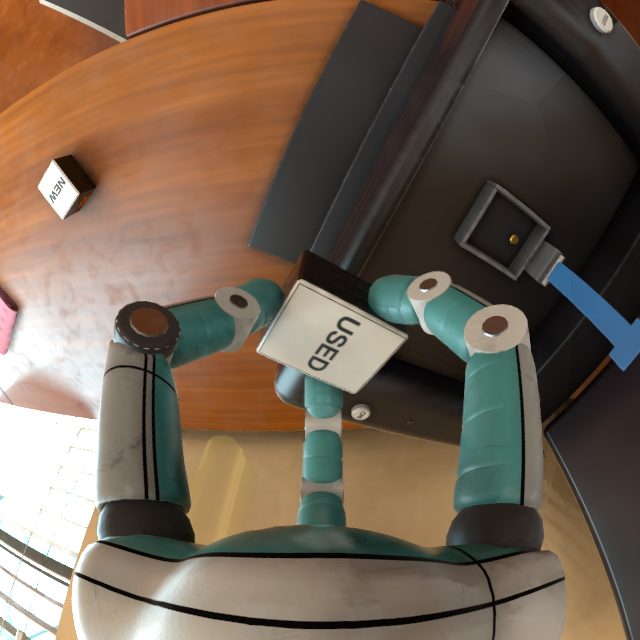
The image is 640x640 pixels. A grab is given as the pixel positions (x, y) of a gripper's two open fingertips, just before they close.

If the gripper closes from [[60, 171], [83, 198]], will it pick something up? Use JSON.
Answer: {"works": false, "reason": "too_narrow"}

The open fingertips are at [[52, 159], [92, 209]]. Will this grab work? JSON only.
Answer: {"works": true}

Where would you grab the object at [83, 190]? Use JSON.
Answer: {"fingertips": [[51, 159], [93, 211]]}

